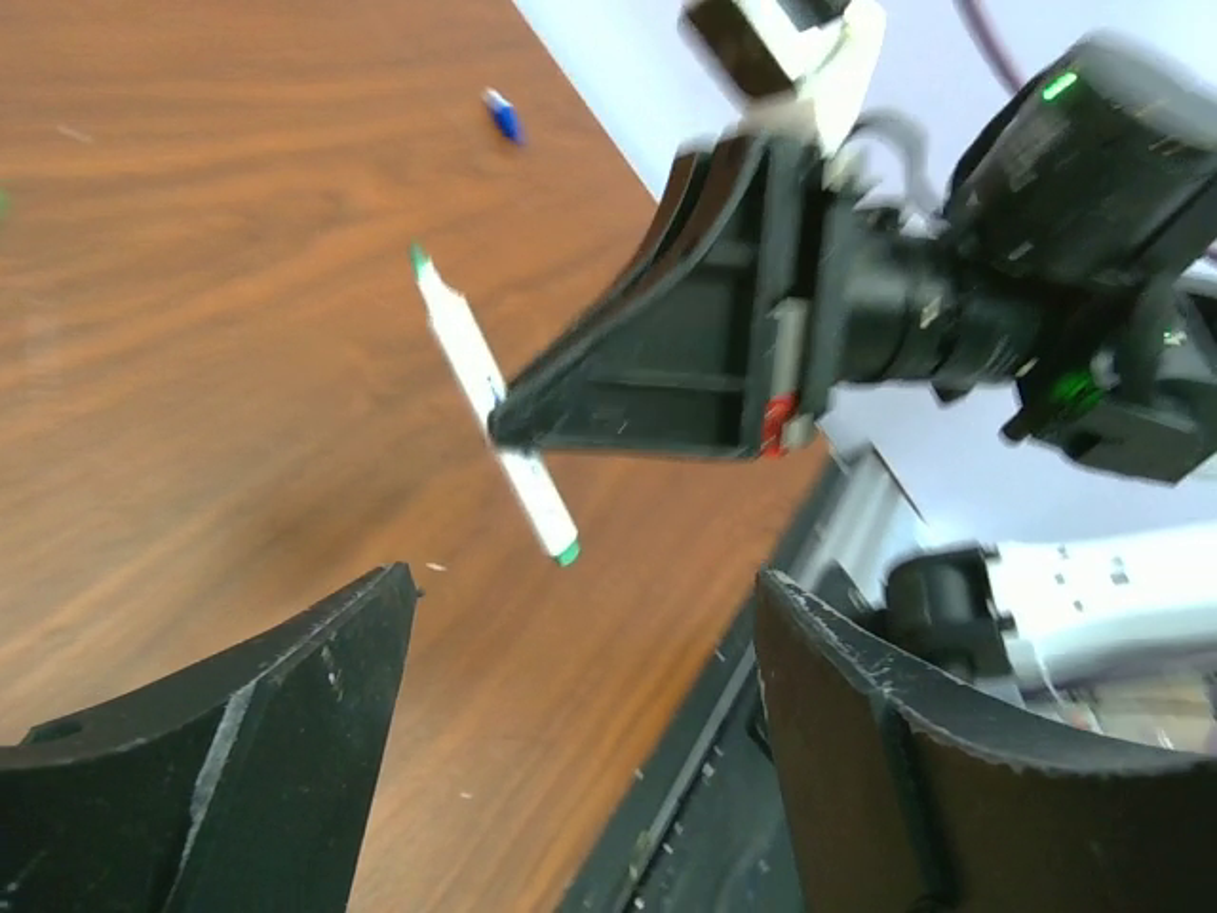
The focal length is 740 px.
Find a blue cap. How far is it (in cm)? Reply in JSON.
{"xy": [501, 118], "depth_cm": 58.0}
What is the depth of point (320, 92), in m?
0.470
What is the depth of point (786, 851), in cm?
45.8
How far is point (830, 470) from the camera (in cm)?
71.4
